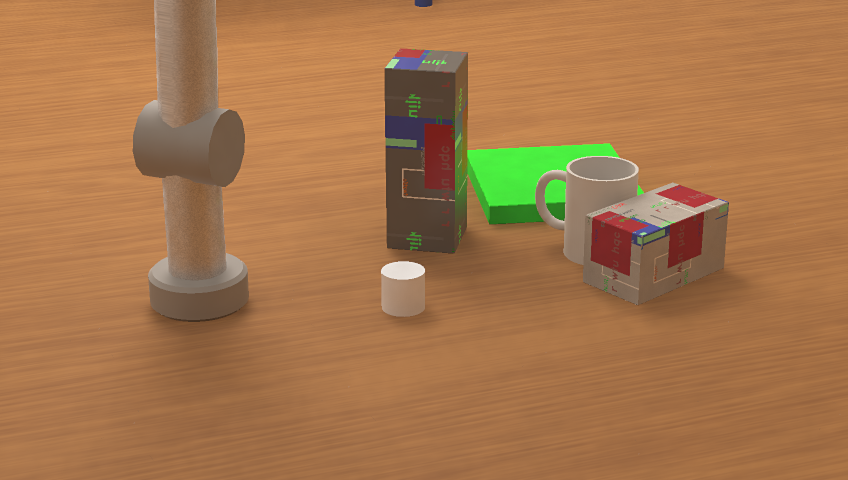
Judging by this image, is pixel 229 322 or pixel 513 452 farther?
pixel 229 322

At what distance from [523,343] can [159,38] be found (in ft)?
1.377

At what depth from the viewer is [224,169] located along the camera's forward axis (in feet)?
4.700

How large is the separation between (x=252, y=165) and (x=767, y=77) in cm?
74.0

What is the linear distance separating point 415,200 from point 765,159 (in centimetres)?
48.7

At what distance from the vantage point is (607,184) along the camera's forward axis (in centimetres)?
154.3

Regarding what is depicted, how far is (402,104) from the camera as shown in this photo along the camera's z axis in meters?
1.557

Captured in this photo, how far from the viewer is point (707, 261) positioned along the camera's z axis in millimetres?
1551

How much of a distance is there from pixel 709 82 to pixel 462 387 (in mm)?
916

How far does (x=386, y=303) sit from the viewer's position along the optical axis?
58.24 inches

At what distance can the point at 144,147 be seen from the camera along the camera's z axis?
1.422 m

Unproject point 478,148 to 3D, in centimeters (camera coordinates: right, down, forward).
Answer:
(6.5, -10.9, 189.5)

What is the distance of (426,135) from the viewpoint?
156.5 cm

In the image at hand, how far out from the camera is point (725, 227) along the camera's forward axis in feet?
5.099

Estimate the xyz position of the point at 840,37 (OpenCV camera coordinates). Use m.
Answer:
(0.608, -0.296, 2.324)

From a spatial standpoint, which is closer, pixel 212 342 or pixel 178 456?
pixel 178 456

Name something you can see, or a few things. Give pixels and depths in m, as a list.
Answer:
- cylinder [403, 289]: 1.466 m
